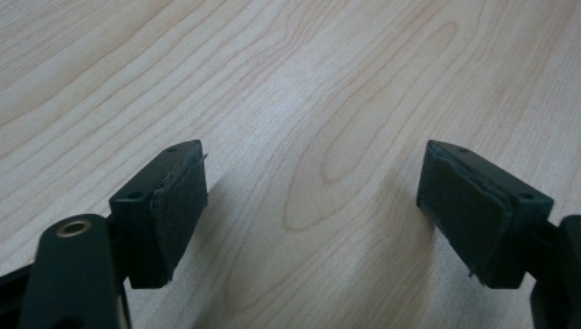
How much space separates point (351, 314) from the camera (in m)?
0.090

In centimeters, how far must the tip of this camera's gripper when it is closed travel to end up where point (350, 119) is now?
2.6

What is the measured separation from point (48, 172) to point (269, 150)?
8.0cm

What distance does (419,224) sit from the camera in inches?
3.94

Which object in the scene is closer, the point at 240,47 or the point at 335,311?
the point at 335,311

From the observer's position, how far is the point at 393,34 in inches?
5.56

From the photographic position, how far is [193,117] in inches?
4.69

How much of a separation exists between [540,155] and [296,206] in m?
0.097

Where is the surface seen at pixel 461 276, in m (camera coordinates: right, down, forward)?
(0.055, 0.036, 0.095)

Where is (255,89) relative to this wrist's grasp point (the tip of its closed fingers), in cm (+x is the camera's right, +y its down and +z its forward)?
(-2.5, -3.4, 1.4)

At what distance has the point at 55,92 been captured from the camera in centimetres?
12.3

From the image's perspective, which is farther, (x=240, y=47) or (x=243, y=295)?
(x=240, y=47)

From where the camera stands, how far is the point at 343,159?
0.111 meters

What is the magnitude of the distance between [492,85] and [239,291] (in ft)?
0.432

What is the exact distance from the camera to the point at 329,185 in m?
0.107

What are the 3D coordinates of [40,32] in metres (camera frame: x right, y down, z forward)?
(-0.117, -0.062, 0.138)

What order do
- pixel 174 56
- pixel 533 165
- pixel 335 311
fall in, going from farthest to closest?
pixel 174 56 → pixel 533 165 → pixel 335 311

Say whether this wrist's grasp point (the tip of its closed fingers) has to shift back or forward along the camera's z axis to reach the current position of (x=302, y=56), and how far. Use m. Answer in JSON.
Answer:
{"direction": "forward", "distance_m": 0.023}

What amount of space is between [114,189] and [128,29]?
0.082 m

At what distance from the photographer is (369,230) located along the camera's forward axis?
0.099 meters

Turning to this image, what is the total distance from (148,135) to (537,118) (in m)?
0.156

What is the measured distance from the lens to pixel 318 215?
0.334 feet

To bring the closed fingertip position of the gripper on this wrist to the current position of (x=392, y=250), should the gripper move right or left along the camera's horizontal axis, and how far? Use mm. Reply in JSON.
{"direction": "right", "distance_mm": 24}

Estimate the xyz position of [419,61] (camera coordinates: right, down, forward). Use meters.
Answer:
(0.059, -0.047, 0.134)

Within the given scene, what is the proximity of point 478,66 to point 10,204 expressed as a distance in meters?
0.192

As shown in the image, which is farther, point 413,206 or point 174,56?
point 174,56

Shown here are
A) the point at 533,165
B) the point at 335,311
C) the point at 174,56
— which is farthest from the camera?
the point at 174,56
